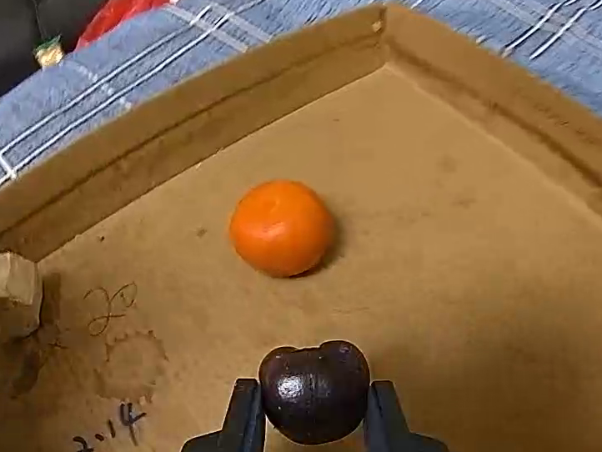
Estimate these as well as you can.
[request] How much is the width of the orange at (281, 229)?
[reply] ~3.3cm
[request] Of the dark round fruit at (313, 391) and the orange at (281, 229), which is a longer way from the camera?
[reply] the orange
[request] If you measured straight from the dark round fruit at (313, 391) to the orange at (281, 229) with a ruler, what would you get?
[reply] ~6.6cm
